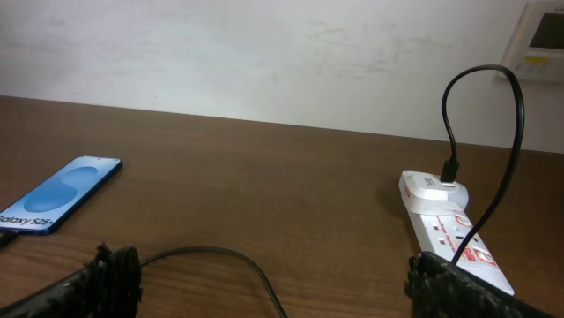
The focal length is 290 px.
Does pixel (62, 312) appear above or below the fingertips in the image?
In the image, pixel (62, 312) is below the fingertips.
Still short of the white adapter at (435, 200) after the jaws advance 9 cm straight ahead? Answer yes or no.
yes
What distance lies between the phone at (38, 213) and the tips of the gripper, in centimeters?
The phone at (38, 213) is 37.5 cm away.
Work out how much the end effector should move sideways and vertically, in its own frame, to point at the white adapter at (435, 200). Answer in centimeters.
The in-plane displacement from the gripper axis to the white adapter at (435, 200) amounts to 18.4 cm to the right and 11.4 cm down.
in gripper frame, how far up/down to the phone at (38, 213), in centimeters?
The up/down offset of the phone at (38, 213) from the tool axis, in the tool frame, is 12.8 cm down.
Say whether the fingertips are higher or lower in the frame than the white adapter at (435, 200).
The fingertips are lower in the frame.
